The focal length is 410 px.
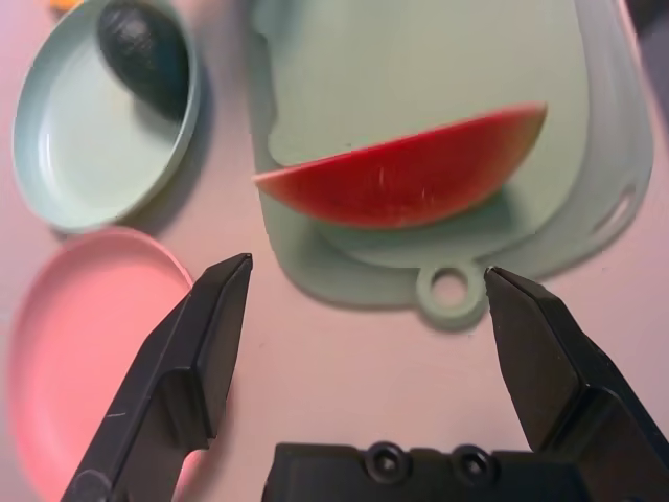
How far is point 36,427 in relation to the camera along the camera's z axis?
1.085 feet

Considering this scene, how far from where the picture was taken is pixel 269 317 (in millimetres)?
272

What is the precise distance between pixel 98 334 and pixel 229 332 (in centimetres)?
28.3

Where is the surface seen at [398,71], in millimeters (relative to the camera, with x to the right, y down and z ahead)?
(39, -109, 246)

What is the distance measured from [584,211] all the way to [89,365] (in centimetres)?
36.1

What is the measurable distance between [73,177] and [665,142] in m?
0.412

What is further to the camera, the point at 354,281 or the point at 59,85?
the point at 59,85

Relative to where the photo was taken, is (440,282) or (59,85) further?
(59,85)

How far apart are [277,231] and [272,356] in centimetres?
8.1

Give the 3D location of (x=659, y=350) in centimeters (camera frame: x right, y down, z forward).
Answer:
(14.5, 4.3, 18.3)

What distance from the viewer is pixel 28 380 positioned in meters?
0.337

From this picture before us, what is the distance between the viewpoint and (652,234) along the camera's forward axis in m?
0.187

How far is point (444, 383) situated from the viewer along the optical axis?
0.732ft

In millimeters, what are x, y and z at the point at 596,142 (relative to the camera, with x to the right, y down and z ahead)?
(126, -53, 196)

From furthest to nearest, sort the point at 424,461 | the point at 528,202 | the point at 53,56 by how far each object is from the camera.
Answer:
the point at 53,56 > the point at 528,202 > the point at 424,461

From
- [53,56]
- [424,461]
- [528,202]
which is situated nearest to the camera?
[424,461]

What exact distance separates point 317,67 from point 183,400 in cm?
24.4

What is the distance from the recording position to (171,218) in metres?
0.313

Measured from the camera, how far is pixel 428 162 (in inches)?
6.35

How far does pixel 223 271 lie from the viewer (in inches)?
4.22

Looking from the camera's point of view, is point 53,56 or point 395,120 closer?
point 395,120

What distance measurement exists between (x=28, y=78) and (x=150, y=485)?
42.0 centimetres

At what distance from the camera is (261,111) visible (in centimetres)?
28.7
